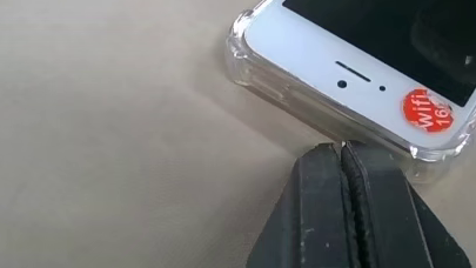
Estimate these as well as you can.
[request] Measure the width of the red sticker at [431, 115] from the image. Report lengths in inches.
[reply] ~0.5 inches
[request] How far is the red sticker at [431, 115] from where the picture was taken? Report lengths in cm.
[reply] ~10.3 centimeters
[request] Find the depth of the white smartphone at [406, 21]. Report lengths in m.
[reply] ~0.119 meters
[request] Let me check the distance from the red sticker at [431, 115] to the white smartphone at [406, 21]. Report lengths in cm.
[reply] ~3.0 centimeters
